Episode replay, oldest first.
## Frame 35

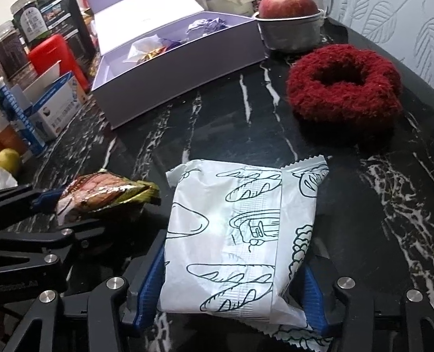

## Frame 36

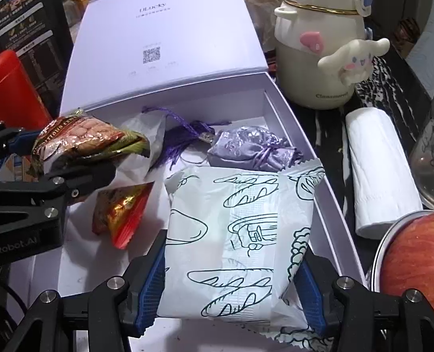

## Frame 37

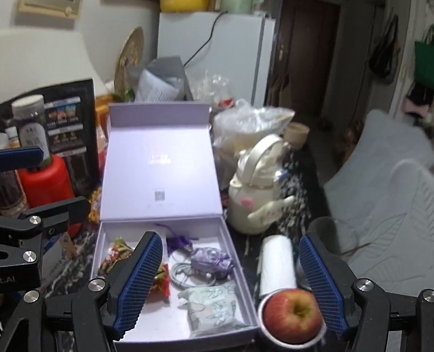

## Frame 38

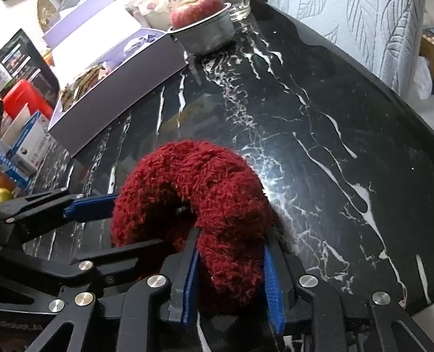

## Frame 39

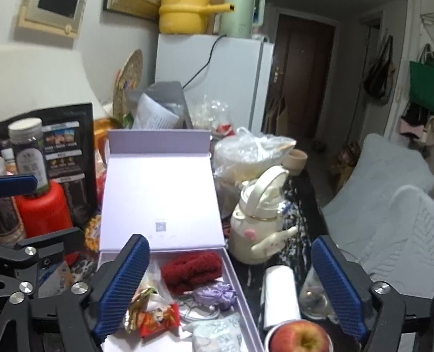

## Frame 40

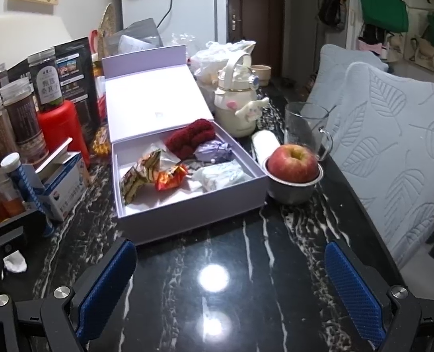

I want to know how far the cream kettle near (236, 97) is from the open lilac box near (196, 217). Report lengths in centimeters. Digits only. 27.9
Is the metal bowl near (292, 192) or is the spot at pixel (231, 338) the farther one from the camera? metal bowl near (292, 192)
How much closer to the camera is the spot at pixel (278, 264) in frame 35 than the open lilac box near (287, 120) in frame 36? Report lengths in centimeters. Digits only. 10.0
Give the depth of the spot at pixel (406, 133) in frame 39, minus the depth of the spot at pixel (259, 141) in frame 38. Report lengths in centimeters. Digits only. 121.1
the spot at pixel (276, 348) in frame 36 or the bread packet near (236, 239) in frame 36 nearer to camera bread packet near (236, 239) in frame 36
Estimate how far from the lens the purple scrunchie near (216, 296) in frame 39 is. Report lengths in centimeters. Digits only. 33.5
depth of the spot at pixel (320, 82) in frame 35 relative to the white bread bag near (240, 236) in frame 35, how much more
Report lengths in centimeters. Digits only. 6.9
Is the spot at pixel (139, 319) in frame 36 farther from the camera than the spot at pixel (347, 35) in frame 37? No.
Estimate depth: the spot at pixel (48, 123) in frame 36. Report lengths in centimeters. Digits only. 27.4
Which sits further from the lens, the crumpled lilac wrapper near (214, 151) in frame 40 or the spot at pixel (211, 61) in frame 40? spot at pixel (211, 61) in frame 40
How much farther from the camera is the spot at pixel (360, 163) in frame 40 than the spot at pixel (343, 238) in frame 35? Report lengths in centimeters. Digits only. 38.7
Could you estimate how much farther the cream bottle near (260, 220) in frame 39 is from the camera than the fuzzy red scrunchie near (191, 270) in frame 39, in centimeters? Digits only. 6.0
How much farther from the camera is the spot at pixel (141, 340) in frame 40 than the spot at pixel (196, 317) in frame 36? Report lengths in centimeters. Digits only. 13.6
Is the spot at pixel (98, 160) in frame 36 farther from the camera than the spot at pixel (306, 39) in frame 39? No.
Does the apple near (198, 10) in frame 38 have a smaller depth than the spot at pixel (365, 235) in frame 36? No.
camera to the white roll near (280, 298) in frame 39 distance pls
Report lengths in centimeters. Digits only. 35.6
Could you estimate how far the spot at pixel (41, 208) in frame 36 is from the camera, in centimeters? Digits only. 9.1
